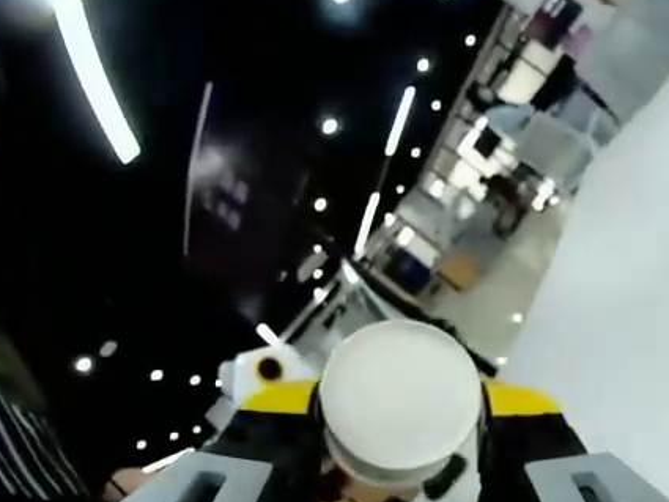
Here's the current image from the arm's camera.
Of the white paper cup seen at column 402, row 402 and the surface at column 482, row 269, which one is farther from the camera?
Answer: The surface at column 482, row 269
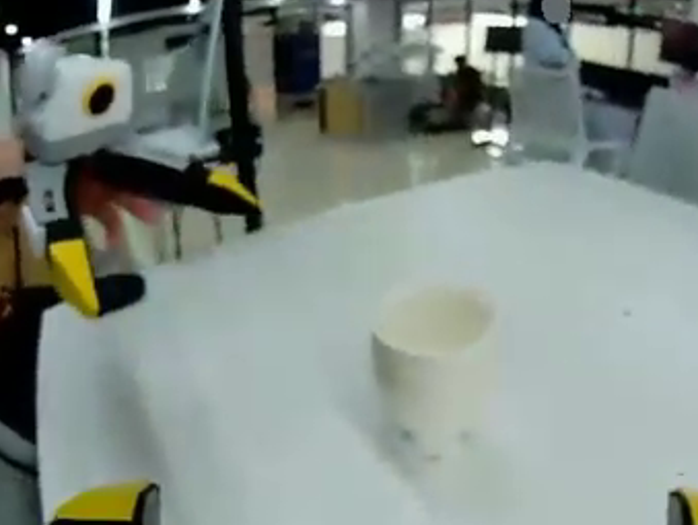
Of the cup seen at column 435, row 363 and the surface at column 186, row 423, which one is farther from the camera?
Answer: The surface at column 186, row 423
